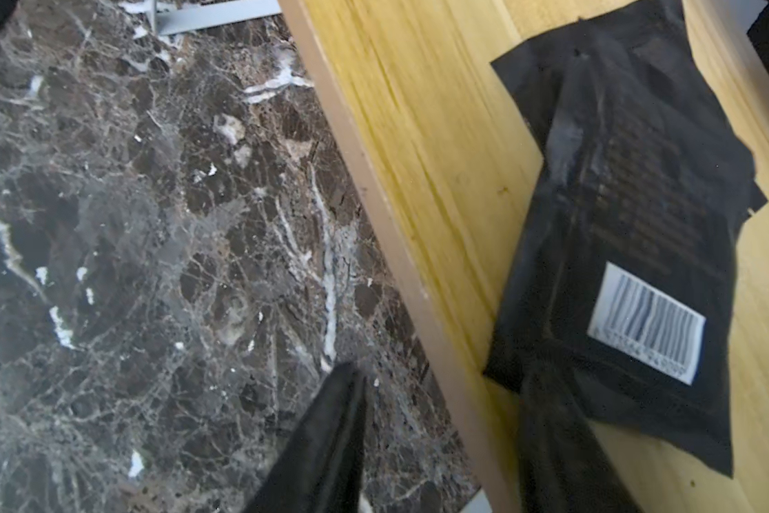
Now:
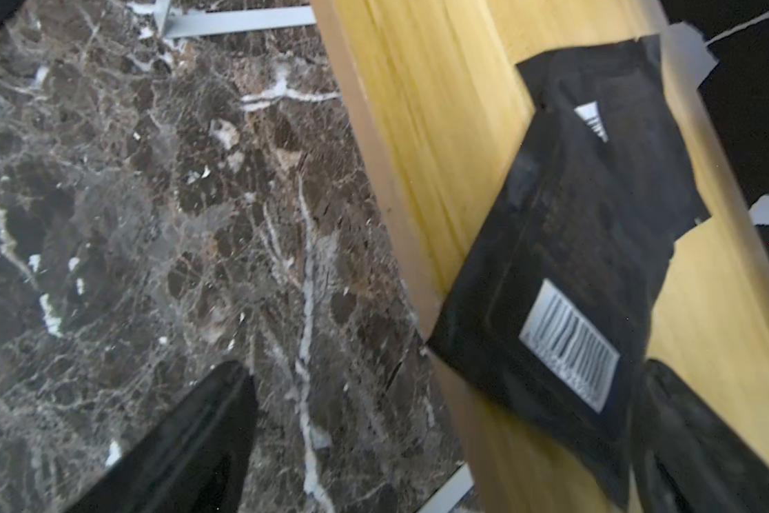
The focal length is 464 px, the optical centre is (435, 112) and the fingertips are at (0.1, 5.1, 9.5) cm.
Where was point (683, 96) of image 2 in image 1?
[732, 45]
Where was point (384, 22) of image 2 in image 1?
out of view
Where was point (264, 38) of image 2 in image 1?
[264, 26]
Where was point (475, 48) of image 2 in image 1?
[473, 16]
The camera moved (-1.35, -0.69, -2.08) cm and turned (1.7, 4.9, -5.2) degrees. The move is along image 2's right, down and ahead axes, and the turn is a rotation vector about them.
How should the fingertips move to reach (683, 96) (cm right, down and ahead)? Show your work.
Same point in image 1: (732, 45)
Lens distortion: small, but non-square pixels can throw off triangulation
Depth by eye ≈ 23.1 cm
Right of the camera = (x − centre x) × depth / focal length = (683 − 435) × 23.1 / 464 = 12.3 cm
Down from the camera = (y − centre y) × depth / focal length = (96 − 112) × 23.1 / 464 = -0.8 cm
From the fingertips = (right, down, depth) − fingertips = (12.3, -0.8, 23.1) − (0.1, 5.1, 9.5) = (12.2, -5.9, 13.6) cm
Between the fingers? no
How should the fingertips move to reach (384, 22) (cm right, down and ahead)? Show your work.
Same point in image 1: out of view, so can't triangulate
Depth by eye ≈ 13.0 cm
Right of the camera = (x − centre x) × depth / focal length = (384 − 435) × 13.0 / 464 = -1.4 cm
Down from the camera = (y − centre y) × depth / focal length = (22 − 112) × 13.0 / 464 = -2.5 cm
From the fingertips = (right, down, depth) − fingertips = (-1.4, -2.5, 13.0) − (0.1, 5.1, 9.5) = (-1.5, -7.6, 3.5) cm
Between the fingers? no
